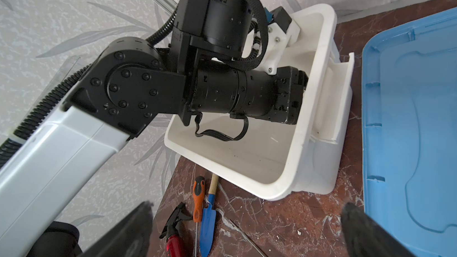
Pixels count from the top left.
required lateral move for the blue trowel near (208,223) ... Left
distance from fingertips to the orange-handled screwdriver near (197,198) ... 443 mm
the blue trowel near (208,223) ahead of fingertips along the approach axis ... 217 mm
the blue trowel near (208,223) vert. offset from the gripper axis, wrist cam ... 350 mm down
